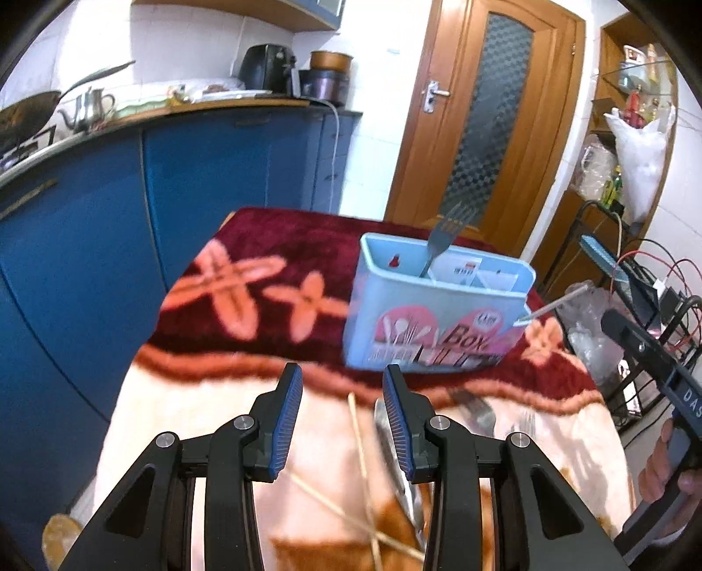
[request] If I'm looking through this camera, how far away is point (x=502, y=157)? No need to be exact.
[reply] 109 centimetres
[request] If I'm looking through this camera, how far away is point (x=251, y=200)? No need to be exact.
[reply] 84 centimetres
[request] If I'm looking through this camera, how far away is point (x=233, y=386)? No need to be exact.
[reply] 21 centimetres
